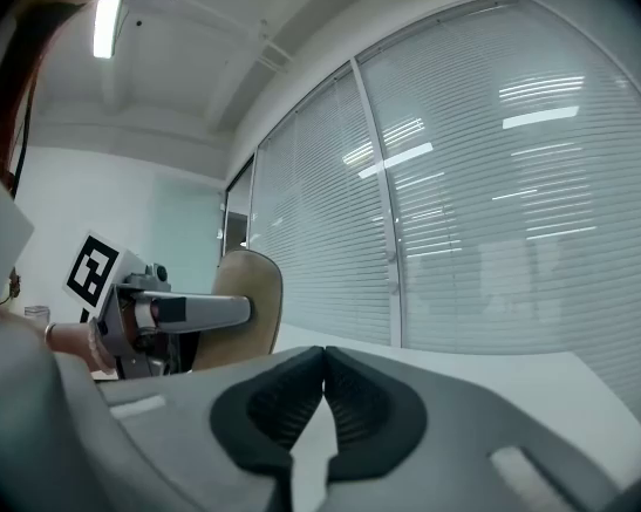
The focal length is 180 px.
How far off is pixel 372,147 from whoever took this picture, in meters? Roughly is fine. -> 0.65 m
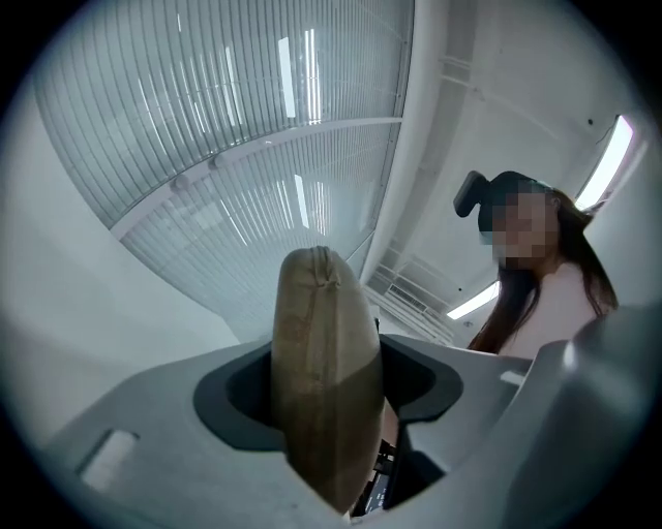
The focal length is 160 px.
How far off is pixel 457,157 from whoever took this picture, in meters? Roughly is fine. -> 1.38 m
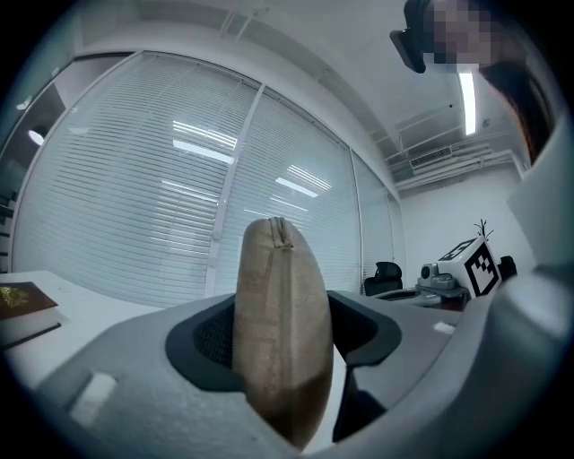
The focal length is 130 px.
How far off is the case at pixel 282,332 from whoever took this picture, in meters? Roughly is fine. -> 0.05 m
